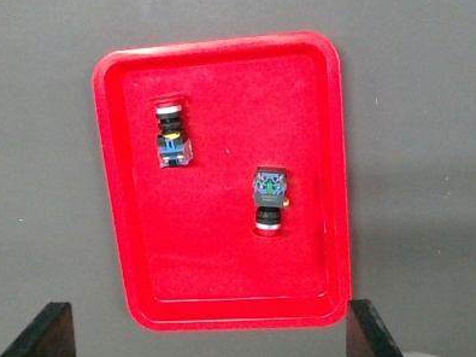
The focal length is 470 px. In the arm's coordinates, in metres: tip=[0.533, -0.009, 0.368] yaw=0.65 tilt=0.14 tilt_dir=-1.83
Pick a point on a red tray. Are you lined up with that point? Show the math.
Red tray: pixel (259, 98)
Spot straight below the gripper: (268, 152)
Error right in the image ~ -0.009 m
Error up in the image ~ 0.061 m
Image right, in the arm's axes = (cos(yaw), sin(yaw)) = (cos(0.65), sin(0.65)) = (0.796, 0.605)
Image up, in the arm's axes = (-sin(yaw), cos(yaw)) = (-0.605, 0.796)
Move = error right * image right + error up * image up = -0.009 * (0.796, 0.605) + 0.061 * (-0.605, 0.796) = (-0.044, 0.043) m
Target = tip + move = (0.533, -0.009) + (-0.044, 0.043) = (0.489, 0.034) m
Distance to move = sqrt((-0.044)**2 + 0.043**2) = 0.062 m
Lined up (within 0.02 m)? 0.062 >= 0.02, so no
